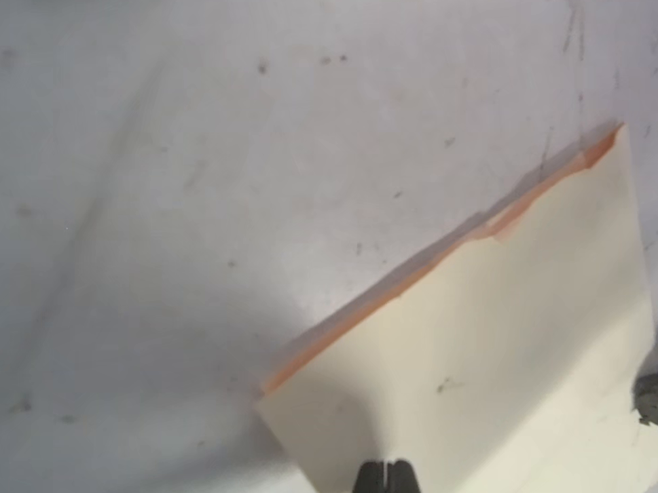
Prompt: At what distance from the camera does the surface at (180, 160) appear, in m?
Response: The surface at (180, 160) sits about 0.075 meters away.

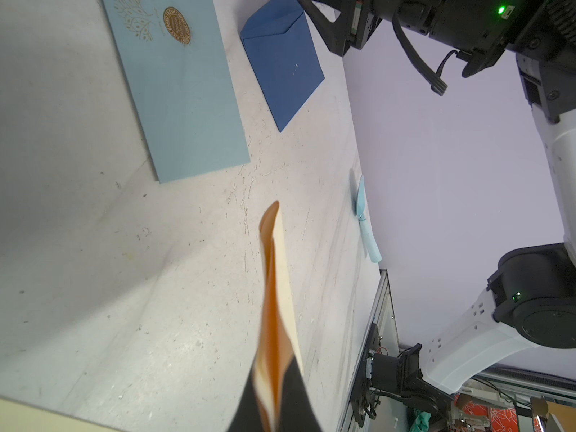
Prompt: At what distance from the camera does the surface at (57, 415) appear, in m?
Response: The surface at (57, 415) sits about 0.118 meters away.

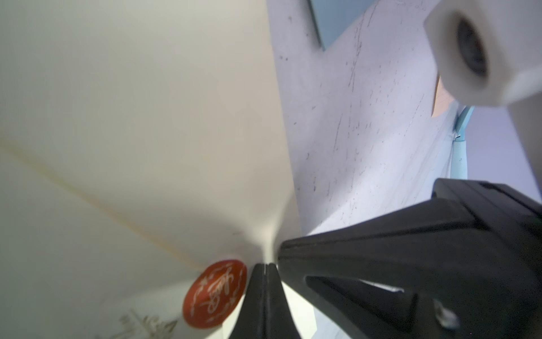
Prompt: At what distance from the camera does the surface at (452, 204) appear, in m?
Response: The surface at (452, 204) sits about 0.076 meters away.

